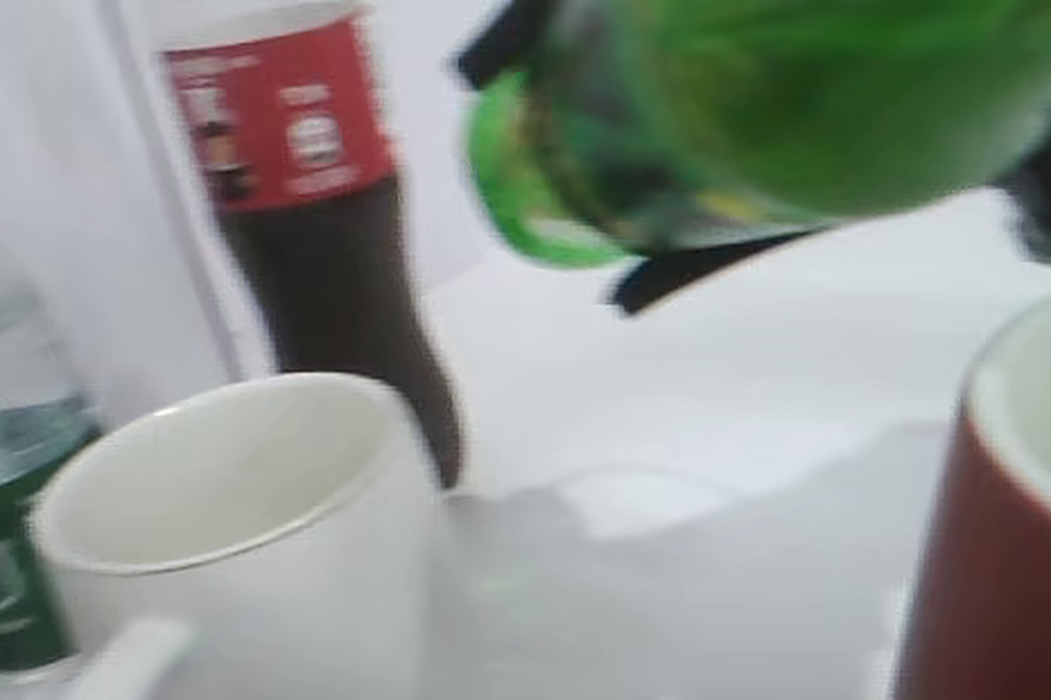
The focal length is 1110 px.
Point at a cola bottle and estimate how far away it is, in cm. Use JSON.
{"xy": [272, 77], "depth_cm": 30.9}
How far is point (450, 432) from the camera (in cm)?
38.3
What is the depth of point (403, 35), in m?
0.529
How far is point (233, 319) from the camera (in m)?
0.479
